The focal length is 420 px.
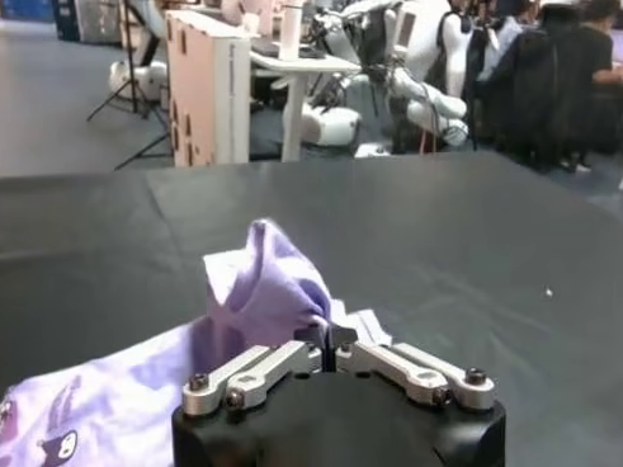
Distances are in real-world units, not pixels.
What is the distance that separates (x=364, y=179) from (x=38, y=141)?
9.162ft

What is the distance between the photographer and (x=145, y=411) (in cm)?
25.6

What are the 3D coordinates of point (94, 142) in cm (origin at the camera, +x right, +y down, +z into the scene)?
(-143.9, -60.0, 273.9)

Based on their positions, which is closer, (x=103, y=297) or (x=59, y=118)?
(x=103, y=297)

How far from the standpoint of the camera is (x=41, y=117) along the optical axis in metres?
2.995

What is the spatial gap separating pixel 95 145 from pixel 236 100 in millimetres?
1863

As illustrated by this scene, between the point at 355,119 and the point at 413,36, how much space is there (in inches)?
41.75

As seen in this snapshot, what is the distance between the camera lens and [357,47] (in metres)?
2.879

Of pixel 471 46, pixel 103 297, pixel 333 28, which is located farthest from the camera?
pixel 333 28

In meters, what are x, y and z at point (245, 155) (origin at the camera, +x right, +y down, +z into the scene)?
(-0.218, -0.256, 1.371)

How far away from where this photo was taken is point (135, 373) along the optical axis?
10.48 inches

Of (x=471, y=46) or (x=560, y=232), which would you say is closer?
(x=560, y=232)

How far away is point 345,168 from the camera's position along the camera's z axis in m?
0.658

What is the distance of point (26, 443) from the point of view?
211mm

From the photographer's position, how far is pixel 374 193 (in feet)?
1.950

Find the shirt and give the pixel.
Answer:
(269, 286)

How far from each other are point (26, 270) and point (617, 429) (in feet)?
1.635

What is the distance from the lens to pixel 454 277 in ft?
1.456
